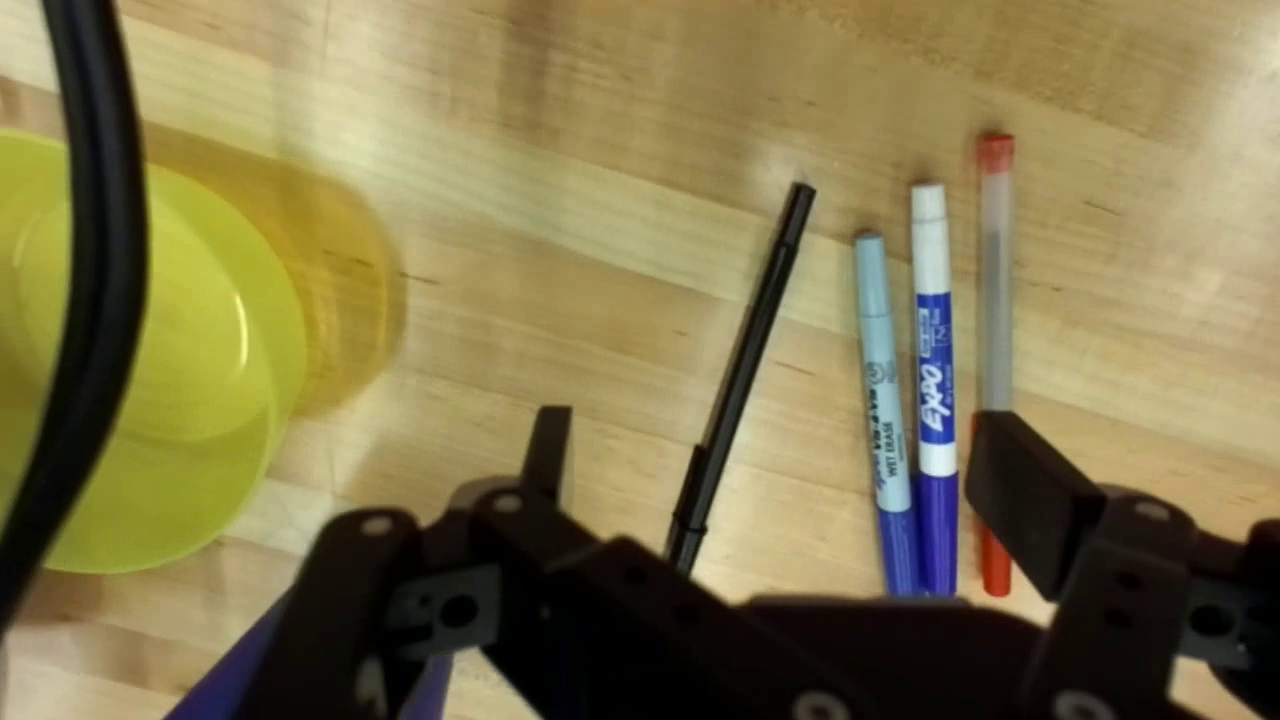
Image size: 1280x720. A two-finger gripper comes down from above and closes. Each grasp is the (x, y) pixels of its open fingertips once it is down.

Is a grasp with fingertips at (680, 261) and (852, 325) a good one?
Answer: No

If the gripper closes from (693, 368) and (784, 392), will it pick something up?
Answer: Yes

